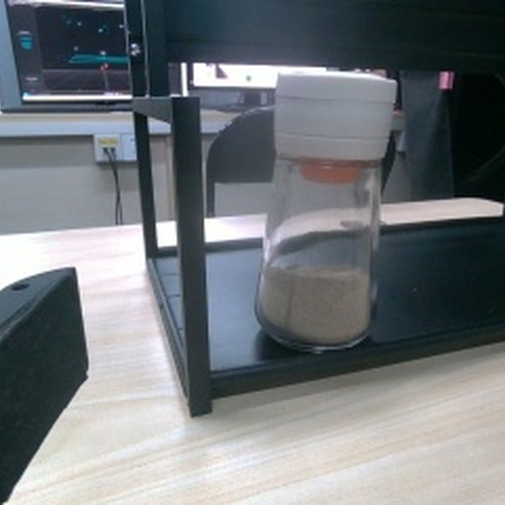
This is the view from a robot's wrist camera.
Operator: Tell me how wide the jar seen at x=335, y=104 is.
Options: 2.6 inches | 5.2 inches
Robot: 2.6 inches
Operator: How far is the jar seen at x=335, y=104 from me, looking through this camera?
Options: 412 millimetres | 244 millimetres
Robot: 244 millimetres
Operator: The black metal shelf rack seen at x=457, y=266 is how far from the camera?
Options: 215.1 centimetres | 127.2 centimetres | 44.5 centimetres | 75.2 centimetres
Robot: 44.5 centimetres
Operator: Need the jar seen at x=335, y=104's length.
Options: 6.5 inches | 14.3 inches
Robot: 6.5 inches
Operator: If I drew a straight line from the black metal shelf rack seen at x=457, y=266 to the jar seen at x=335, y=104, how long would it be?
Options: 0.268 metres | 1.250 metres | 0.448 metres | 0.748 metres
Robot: 0.268 metres
